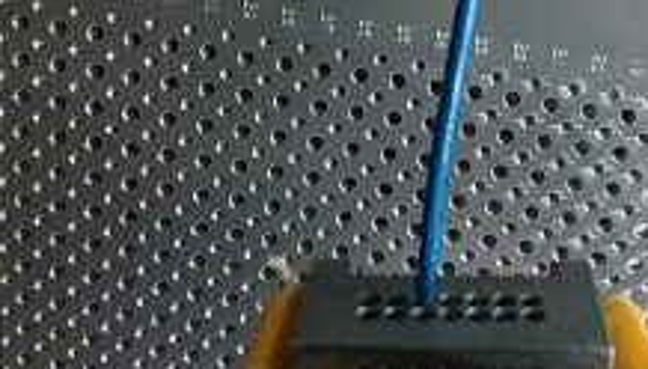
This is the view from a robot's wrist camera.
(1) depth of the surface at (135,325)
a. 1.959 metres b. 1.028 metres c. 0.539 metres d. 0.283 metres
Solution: c.
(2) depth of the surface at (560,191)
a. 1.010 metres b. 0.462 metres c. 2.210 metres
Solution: b.
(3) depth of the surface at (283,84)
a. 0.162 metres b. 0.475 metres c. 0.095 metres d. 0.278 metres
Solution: b.
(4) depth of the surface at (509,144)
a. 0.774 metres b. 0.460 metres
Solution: b.
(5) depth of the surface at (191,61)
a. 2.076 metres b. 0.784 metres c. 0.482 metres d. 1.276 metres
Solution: c.
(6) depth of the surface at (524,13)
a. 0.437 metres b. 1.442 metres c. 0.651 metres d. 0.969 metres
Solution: a.
